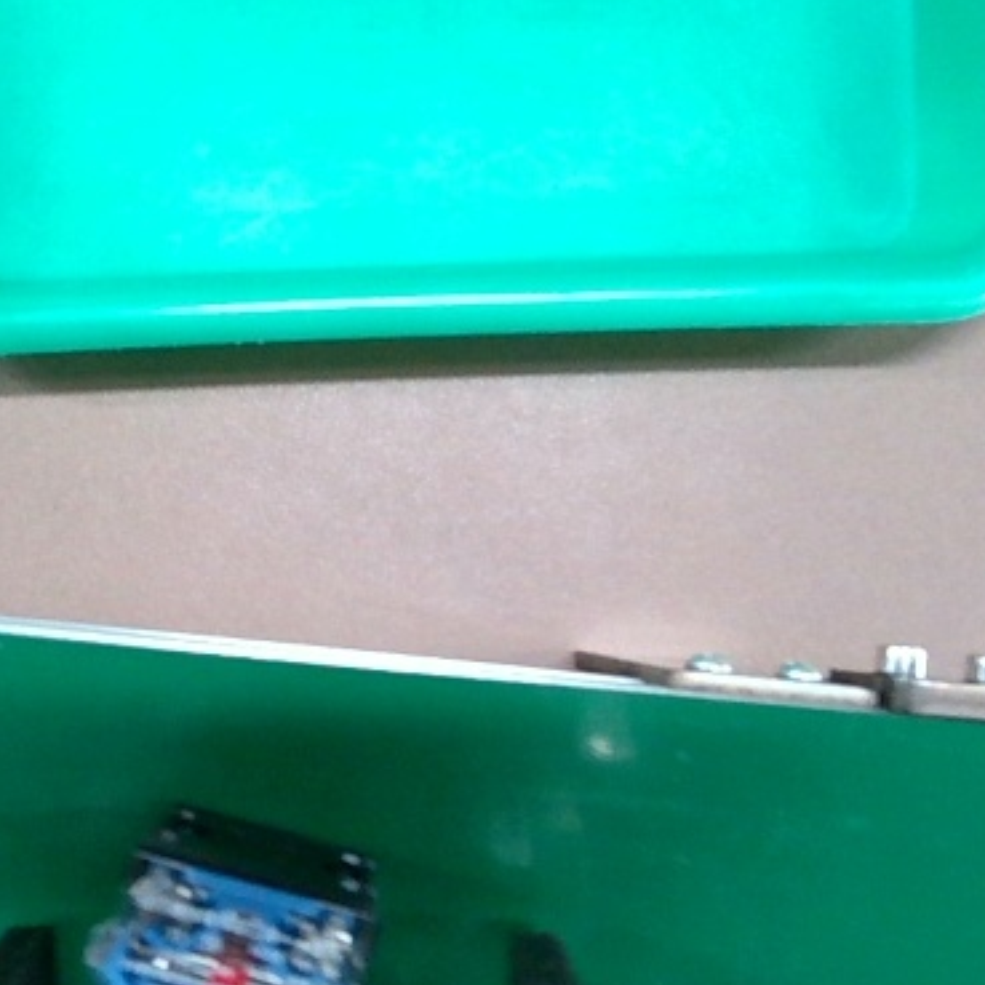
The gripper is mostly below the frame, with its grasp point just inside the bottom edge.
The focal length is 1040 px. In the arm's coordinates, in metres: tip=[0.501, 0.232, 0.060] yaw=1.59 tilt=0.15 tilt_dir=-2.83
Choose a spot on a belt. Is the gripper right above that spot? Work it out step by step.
Belt: at (834, 868)
Where the gripper would land: (291, 978)
Offset right in the image ≈ 0.084 m
Offset up in the image ≈ 0.017 m
Image right, in the arm's axes = (cos(yaw), sin(yaw)) = (cos(1.59), sin(1.59)) = (-0.019, 1.000)
Image up, in the arm's axes = (-sin(yaw), cos(yaw)) = (-1.000, -0.019)
Move = offset right × image right + offset up × image up = 0.084 × (-0.019, 1.000) + 0.017 × (-1.000, -0.019) = (-0.019, 0.084) m
Goal = tip + move = (0.501, 0.232) + (-0.019, 0.084) = (0.482, 0.316) m
Length of the move = √((-0.019)² + 0.084²) = 0.086 m
Lined up (within 0.02 m)? 0.086 ≥ 0.02, so no
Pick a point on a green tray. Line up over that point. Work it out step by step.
Green tray: at (433, 289)
Where the gripper would land: (291, 978)
Offset right in the image ≈ 0.025 m
Offset up in the image ≈ 0.123 m
Image right, in the arm's axes = (cos(yaw), sin(yaw)) = (cos(1.59), sin(1.59)) = (-0.019, 1.000)
Image up, in the arm's axes = (-sin(yaw), cos(yaw)) = (-1.000, -0.019)
Move = offset right × image right + offset up × image up = 0.025 × (-0.019, 1.000) + 0.123 × (-1.000, -0.019) = (-0.123, 0.023) m
Goal = tip + move = (0.501, 0.232) + (-0.123, 0.023) = (0.378, 0.255) m
Length of the move = √((-0.123)² + 0.023²) = 0.125 m
Lined up before the move (within 0.02 m)? 0.125 ≥ 0.02, so no
